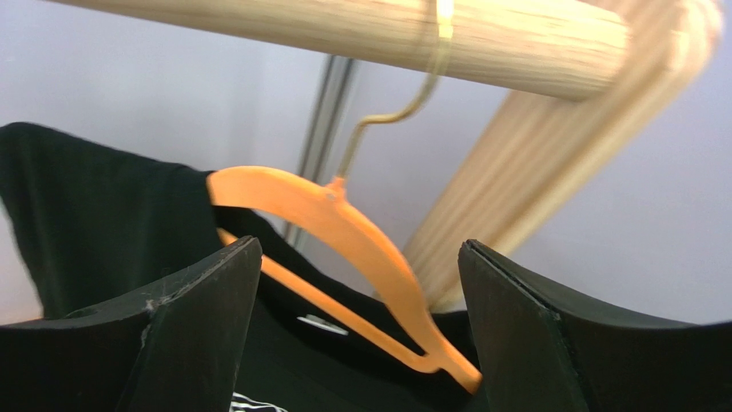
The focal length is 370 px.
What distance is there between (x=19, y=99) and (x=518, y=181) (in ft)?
1.299

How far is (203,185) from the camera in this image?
17.0cm

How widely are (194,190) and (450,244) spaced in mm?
125

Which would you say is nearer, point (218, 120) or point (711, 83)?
point (711, 83)

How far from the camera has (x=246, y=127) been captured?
460 mm

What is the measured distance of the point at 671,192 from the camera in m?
0.204

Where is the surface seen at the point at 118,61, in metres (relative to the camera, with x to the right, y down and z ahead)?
(-0.218, -0.128, 0.327)

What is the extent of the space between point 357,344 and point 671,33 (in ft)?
0.580

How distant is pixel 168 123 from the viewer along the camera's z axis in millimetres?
399

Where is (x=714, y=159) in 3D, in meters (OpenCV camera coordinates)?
(0.179, -0.023, 0.185)

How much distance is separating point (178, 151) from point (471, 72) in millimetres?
413

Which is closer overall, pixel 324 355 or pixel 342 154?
pixel 324 355

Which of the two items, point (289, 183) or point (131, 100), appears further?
point (131, 100)

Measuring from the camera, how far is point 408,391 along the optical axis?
194mm

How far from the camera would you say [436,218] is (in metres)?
0.196

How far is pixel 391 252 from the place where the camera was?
0.476 ft

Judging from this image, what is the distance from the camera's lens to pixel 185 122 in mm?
408
